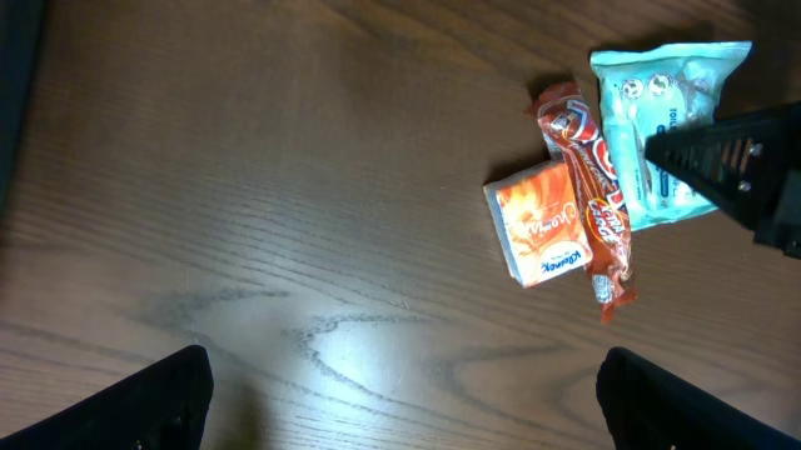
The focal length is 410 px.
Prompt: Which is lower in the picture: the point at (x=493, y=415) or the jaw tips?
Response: The point at (x=493, y=415)

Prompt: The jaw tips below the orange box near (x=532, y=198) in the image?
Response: Yes

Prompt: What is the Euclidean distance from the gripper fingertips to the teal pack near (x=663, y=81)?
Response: Approximately 264 mm

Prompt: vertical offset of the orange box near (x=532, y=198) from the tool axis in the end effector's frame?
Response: Down: 26 mm

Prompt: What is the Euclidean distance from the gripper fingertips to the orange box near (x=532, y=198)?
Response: Approximately 191 mm

